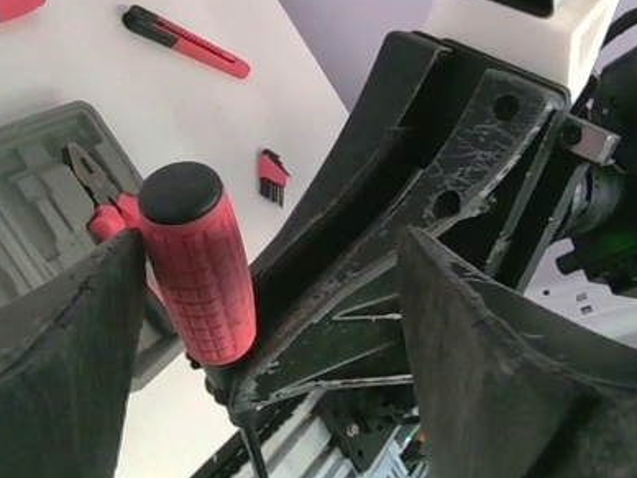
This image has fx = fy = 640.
Prompt: In a left-right flipped copy of this picture, which side would the red-handled screwdriver near (187, 222) be on relative to the small screwdriver near (20, 0), left or right?
Response: left

Prompt: A scanner reads this picture one horizontal line at a time, beginning with the top line. Which of the small screwdriver near (20, 0) or the red-handled screwdriver near (187, 222) does it reach first?
Response: the small screwdriver

Prompt: If this photo were printed on thin paper and held up to a light, would the small screwdriver near (20, 0) look to the left or right of the red-handled screwdriver near (187, 222) when seen from the front?
Response: left

